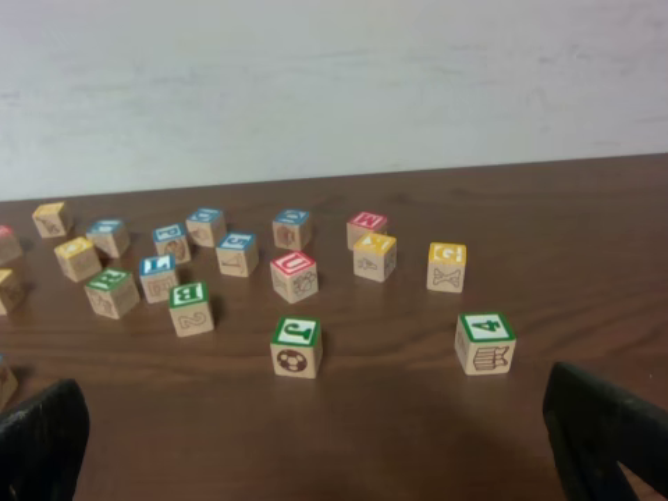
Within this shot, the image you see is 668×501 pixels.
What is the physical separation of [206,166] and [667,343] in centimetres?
52.2

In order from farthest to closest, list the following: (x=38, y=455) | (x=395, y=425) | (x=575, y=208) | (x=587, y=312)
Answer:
(x=575, y=208) > (x=587, y=312) > (x=395, y=425) > (x=38, y=455)

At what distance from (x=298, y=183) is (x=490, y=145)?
26.0cm

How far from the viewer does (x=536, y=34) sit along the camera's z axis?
543 mm

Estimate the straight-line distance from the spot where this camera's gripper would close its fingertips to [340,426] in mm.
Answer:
204

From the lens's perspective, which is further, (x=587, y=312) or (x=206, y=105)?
(x=206, y=105)

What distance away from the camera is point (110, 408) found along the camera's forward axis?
30.0 cm

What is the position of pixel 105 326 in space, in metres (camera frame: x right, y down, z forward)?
(-0.196, 0.065, 0.372)

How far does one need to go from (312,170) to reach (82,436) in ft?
1.792

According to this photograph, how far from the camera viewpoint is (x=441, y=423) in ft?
0.928

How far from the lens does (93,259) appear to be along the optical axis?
0.435 m

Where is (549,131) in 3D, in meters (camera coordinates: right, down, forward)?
(0.280, -0.156, 0.606)

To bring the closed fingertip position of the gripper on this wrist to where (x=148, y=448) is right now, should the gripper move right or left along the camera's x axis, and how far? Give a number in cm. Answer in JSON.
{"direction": "left", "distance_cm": 10.9}

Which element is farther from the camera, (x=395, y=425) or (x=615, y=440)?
(x=395, y=425)

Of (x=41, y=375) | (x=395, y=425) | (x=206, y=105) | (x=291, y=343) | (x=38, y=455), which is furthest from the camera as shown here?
(x=206, y=105)

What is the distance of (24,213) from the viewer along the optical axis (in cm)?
57.1

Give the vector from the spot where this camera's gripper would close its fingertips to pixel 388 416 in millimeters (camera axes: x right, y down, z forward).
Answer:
(41, 71, 194)

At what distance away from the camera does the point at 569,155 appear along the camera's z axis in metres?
0.625

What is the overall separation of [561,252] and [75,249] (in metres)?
0.467

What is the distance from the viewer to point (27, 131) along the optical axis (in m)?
0.563

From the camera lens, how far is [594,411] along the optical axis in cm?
8.3

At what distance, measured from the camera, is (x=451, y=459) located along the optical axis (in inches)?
10.36

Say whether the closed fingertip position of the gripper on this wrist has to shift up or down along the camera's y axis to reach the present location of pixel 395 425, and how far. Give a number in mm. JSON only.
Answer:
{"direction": "down", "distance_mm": 74}

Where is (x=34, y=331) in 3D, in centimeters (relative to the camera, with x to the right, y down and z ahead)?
(-25.7, 7.0, 36.9)

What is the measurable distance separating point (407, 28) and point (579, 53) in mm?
213

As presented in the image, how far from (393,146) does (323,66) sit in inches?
5.44
